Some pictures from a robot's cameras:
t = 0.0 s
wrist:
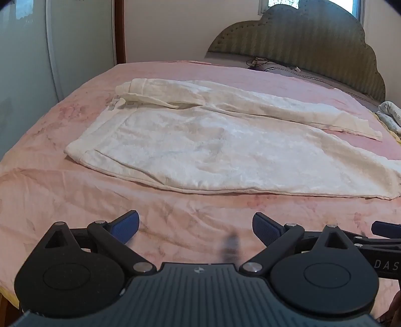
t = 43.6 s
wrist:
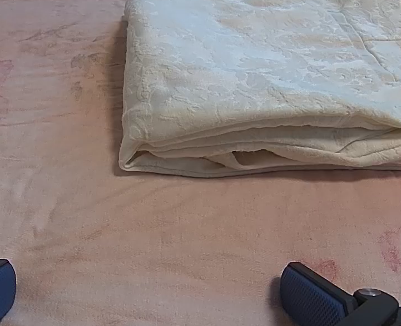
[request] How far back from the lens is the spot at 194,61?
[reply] 0.19 m
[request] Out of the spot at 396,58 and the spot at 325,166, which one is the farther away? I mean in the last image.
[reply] the spot at 396,58
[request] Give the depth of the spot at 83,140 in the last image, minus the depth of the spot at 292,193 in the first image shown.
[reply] -0.04 m
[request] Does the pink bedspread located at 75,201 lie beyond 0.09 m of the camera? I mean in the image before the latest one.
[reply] yes
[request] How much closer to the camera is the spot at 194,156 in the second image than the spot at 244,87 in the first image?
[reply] 0.39 m
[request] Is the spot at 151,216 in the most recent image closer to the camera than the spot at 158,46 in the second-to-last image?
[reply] yes
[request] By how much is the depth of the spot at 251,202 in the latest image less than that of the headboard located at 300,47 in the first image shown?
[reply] 1.07 m
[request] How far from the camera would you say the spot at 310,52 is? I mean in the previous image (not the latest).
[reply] 1.25 m
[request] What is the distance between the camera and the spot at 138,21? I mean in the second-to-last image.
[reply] 1.23 m
